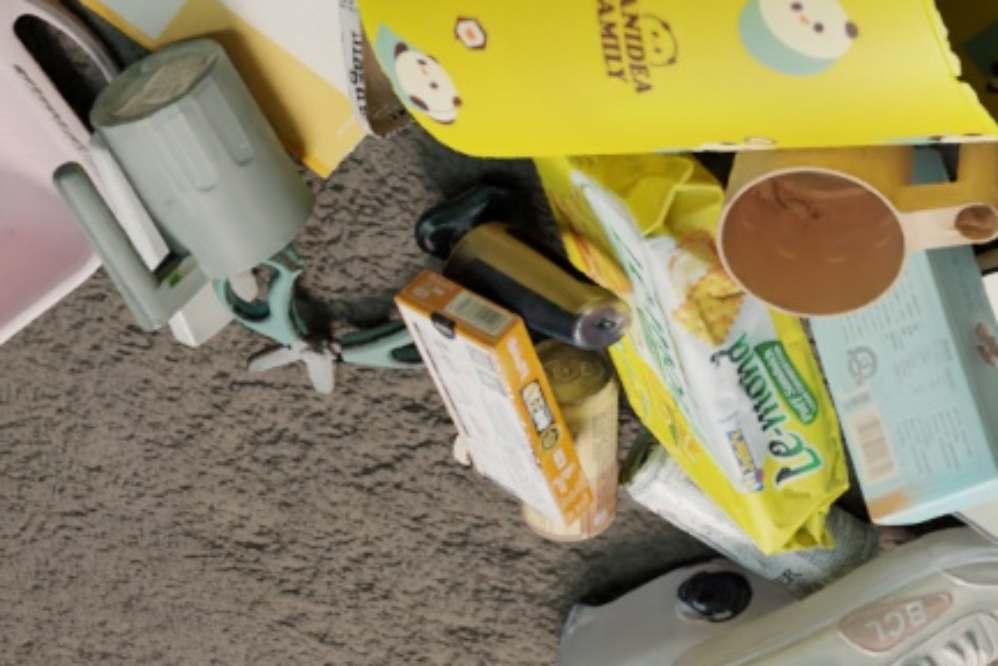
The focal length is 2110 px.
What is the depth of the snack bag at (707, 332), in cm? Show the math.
Edge pixels: (623, 156), (798, 549)
Actual size across the line of sight ≈ 21.7 cm
Apparent size = √((798 − 623)² + (549 − 156)²) = 430 px
Distance from the camera = focal length × actual size ÷ apparent size = 2110 × 21.7 ÷ 430 = 106.5 cm
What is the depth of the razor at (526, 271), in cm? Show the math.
Edge pixels: (453, 194), (605, 353)
Actual size across the line of sight ≈ 11.3 cm
Apparent size = √((605 − 453)² + (353 − 194)²) = 220 px
Distance from the camera = focal length × actual size ÷ apparent size = 2110 × 11.3 ÷ 220 = 108.4 cm
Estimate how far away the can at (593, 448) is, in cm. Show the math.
Edge pixels: (584, 351), (565, 542)
Actual size across the line of sight ≈ 11.0 cm
Apparent size = √((584 − 565)² + (542 − 351)²) = 192 px
Distance from the camera = focal length × actual size ÷ apparent size = 2110 × 11.0 ÷ 192 = 120.9 cm
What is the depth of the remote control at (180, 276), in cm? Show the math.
Edge pixels: (73, 164), (212, 338)
Actual size across the line of sight ≈ 12.5 cm
Apparent size = √((212 − 73)² + (338 − 164)²) = 223 px
Distance from the camera = focal length × actual size ÷ apparent size = 2110 × 12.5 ÷ 223 = 118.3 cm
